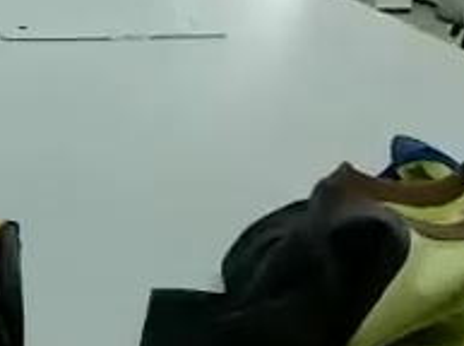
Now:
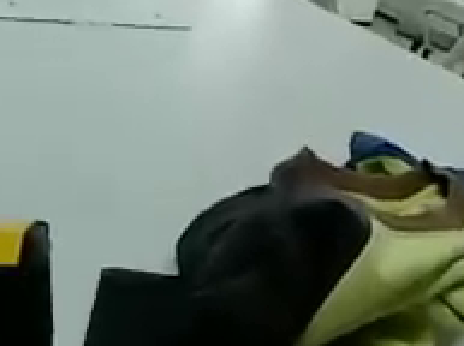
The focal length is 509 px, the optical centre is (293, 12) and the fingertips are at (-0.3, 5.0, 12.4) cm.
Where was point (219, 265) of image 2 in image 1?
[264, 283]
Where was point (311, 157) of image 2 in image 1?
[350, 171]
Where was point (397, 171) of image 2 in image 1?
[438, 176]
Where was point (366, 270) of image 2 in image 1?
[406, 283]
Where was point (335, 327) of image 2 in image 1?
[376, 341]
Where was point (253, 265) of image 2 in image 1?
[295, 283]
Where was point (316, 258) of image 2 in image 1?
[355, 276]
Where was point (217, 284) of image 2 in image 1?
[262, 302]
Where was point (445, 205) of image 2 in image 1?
out of view
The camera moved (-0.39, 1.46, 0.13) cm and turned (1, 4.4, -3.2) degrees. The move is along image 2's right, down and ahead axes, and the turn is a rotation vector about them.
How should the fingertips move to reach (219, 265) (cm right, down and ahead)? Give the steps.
Match in image 1: (264, 283)
Lens distortion: too large to triangulate
Depth by eye: about 19.7 cm
Right of the camera: about -3.2 cm
Down from the camera: about 10.8 cm
From the fingertips = (right, down, depth) - fingertips = (-3.2, 10.8, 19.7) - (-0.3, 5.0, 12.4) = (-2.9, 5.8, 7.3) cm
Between the fingers? no
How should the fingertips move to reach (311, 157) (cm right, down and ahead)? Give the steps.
Match in image 1: (350, 171)
Lens distortion: too large to triangulate
Depth by eye: about 25.3 cm
Right of the camera: about 0.9 cm
Down from the camera: about 7.4 cm
From the fingertips = (right, down, depth) - fingertips = (0.9, 7.4, 25.3) - (-0.3, 5.0, 12.4) = (1.2, 2.4, 12.9) cm
Between the fingers? no
